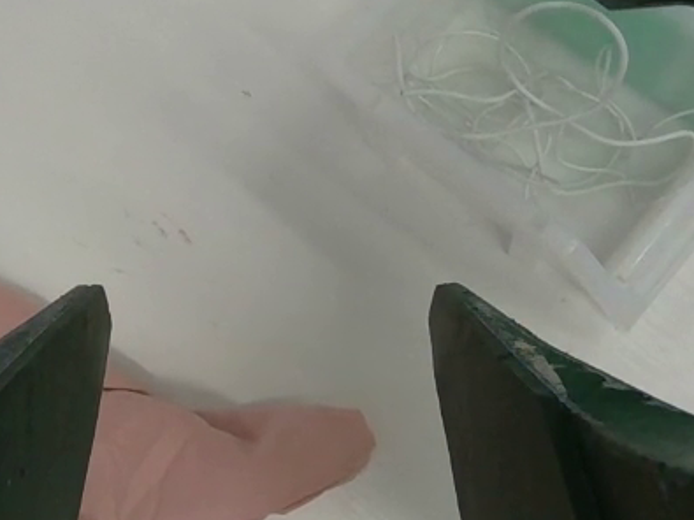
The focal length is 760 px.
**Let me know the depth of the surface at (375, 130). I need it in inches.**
About 16.4 in

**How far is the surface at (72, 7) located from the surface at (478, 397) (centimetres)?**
About 43.7 cm

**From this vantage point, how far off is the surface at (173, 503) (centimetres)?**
About 35.0 cm

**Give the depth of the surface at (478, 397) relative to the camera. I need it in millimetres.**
About 116 mm

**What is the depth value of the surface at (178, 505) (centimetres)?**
About 34.9 cm

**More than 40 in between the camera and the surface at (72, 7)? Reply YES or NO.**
NO

